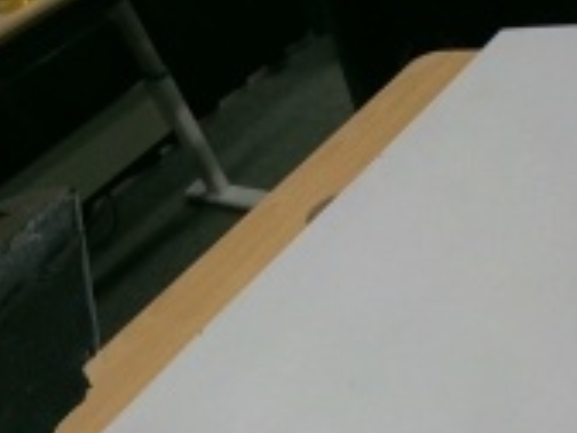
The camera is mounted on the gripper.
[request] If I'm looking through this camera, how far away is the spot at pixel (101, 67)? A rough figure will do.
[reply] Approx. 1.91 m
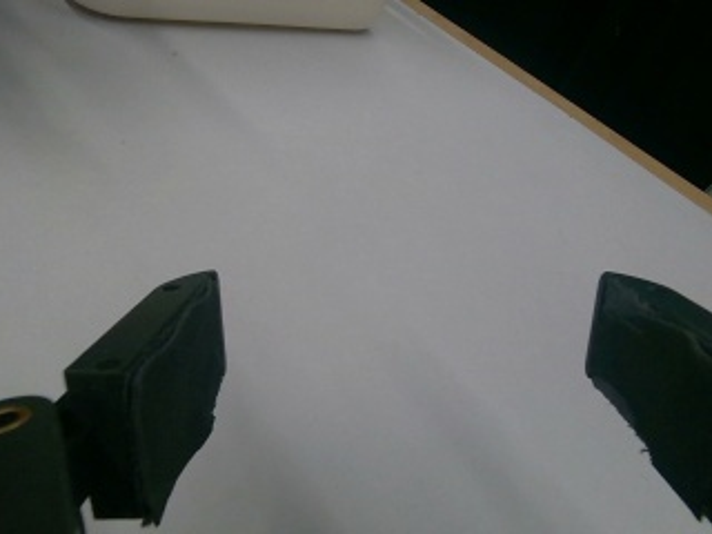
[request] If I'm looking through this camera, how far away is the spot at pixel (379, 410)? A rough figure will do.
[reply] Approx. 0.16 m
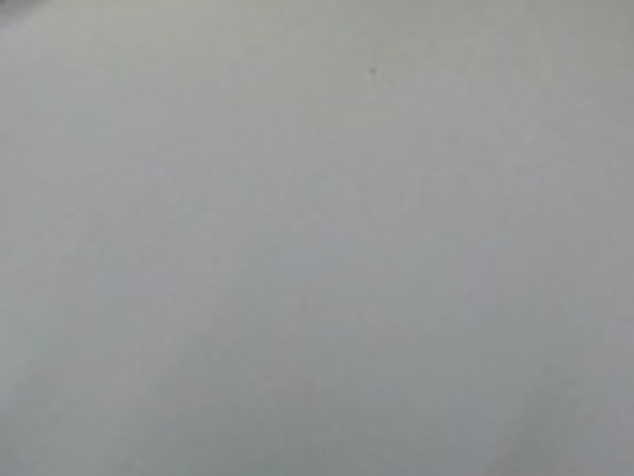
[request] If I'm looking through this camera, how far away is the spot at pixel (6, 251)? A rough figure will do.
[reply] Approx. 0.19 m
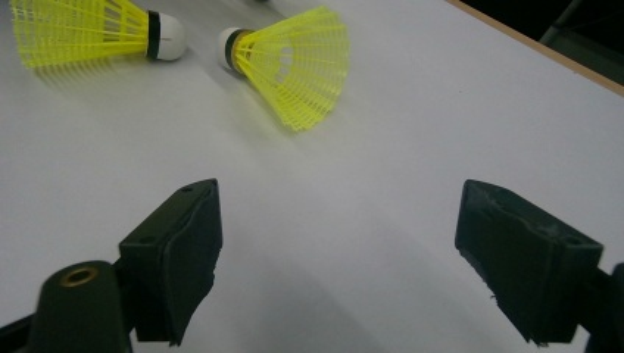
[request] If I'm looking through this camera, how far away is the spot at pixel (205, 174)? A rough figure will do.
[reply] Approx. 0.16 m
